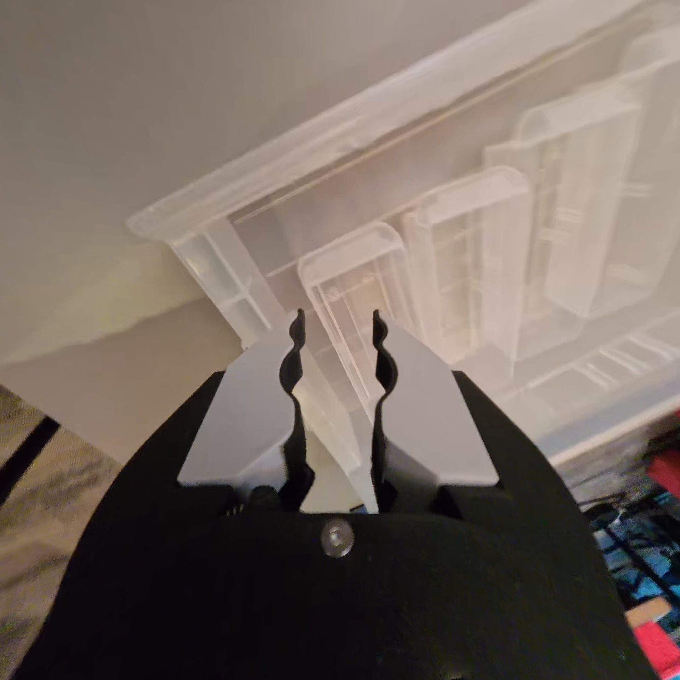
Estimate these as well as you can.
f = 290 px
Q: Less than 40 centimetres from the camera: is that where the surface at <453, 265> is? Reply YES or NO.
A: YES
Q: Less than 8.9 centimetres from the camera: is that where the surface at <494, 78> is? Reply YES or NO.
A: NO
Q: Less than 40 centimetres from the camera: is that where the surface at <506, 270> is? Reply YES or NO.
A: YES
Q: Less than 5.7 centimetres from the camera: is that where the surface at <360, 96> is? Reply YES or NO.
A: NO
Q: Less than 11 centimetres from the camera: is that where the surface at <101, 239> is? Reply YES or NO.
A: NO
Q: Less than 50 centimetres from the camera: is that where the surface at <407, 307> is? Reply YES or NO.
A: YES
